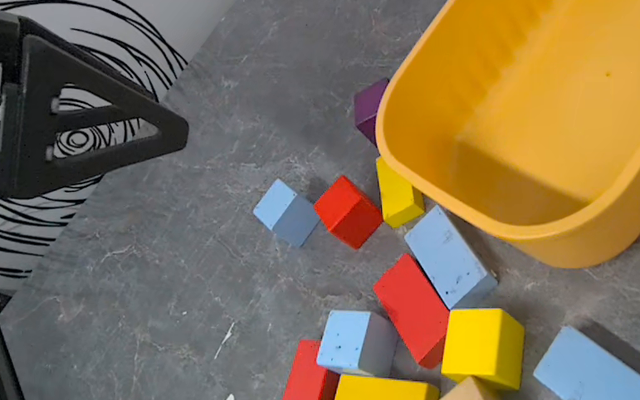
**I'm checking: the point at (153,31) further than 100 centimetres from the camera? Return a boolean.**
false

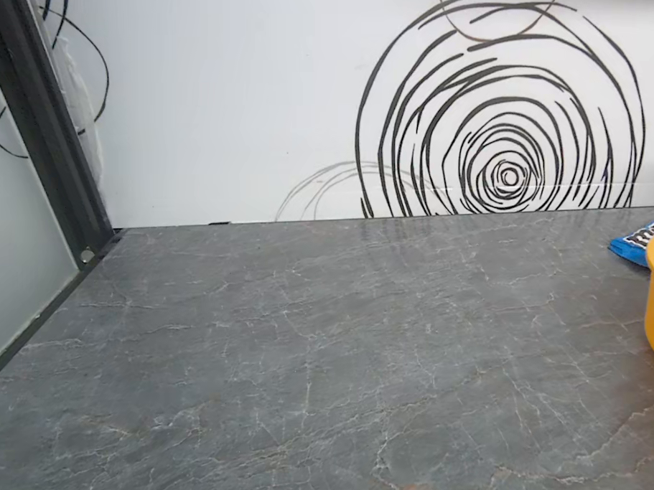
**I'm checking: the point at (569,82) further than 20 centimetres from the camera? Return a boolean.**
true

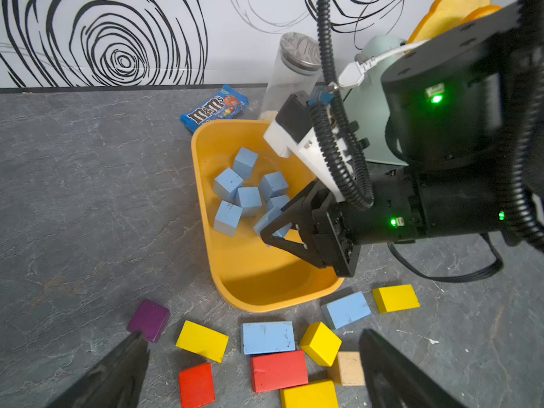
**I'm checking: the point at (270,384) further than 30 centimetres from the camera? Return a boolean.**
false

